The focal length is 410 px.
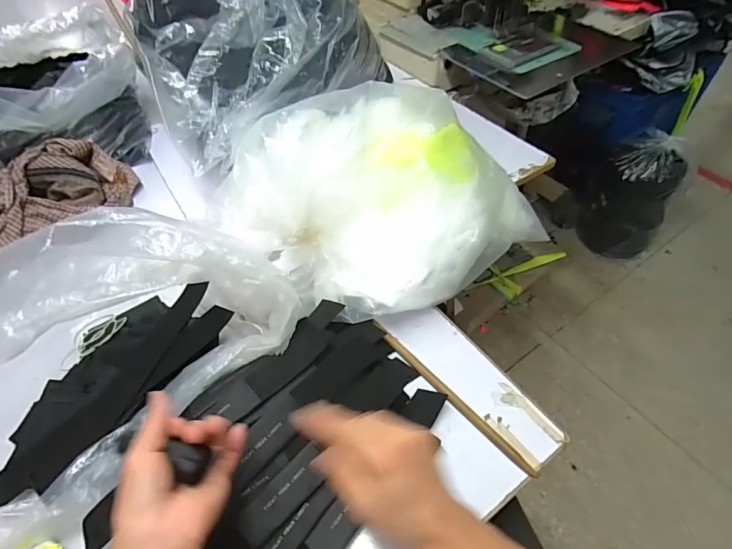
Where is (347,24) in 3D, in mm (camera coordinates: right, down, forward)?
(-30, -408, 670)

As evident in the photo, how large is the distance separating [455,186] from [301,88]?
0.893 feet

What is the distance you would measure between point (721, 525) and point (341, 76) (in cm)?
126.2

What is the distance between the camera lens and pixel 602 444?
112.8 cm

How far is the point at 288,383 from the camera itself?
45.9 cm

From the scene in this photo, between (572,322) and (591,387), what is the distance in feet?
0.791

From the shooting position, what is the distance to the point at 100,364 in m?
0.532

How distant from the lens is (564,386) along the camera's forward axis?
3.976 feet

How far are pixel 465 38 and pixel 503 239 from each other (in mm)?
596

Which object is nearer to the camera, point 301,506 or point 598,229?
point 301,506

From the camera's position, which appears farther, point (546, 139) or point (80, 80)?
point (546, 139)

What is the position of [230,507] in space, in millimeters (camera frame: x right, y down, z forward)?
(-134, 230, 406)

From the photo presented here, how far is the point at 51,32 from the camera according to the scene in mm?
862

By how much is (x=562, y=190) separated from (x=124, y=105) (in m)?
1.446

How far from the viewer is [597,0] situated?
1246 mm

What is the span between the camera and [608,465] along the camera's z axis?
1.103 m

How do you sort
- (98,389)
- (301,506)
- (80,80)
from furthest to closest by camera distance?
(80,80)
(98,389)
(301,506)

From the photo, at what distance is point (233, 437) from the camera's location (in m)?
0.385

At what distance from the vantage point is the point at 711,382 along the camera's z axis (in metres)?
1.306

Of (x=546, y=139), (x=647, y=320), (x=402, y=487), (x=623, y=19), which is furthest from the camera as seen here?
(x=546, y=139)

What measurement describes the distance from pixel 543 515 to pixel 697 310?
2.954 feet

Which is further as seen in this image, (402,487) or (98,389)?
(98,389)

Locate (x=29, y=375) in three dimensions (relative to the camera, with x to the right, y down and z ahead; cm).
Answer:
(-44.7, 13.5, 54.5)
